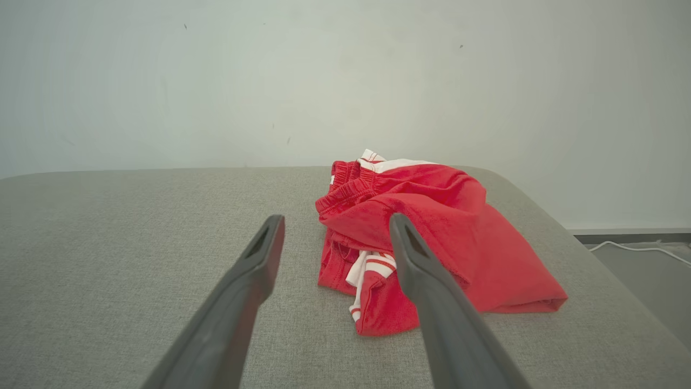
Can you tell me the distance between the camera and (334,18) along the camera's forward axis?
1.676 ft

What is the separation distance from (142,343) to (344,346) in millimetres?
160

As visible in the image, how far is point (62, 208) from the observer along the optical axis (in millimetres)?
353

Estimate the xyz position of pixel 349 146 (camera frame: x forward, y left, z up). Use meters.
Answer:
(0.641, -0.013, 0.111)

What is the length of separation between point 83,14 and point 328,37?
49.7 centimetres

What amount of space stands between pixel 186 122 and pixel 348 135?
1.238 feet

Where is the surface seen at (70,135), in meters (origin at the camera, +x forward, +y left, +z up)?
(0.624, 0.672, 0.141)

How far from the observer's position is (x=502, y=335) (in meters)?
0.208

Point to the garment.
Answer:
(432, 237)

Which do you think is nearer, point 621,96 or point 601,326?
point 601,326

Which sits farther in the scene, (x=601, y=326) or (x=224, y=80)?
(x=224, y=80)

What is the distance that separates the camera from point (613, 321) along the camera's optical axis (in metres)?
0.224

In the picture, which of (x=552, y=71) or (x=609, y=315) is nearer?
(x=609, y=315)

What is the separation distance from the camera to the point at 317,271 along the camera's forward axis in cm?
26.0

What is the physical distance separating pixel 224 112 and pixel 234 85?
0.214 feet

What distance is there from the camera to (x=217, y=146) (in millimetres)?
639

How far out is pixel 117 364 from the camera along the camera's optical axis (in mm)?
192

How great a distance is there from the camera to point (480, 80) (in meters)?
0.570

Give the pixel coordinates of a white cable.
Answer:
(637, 249)
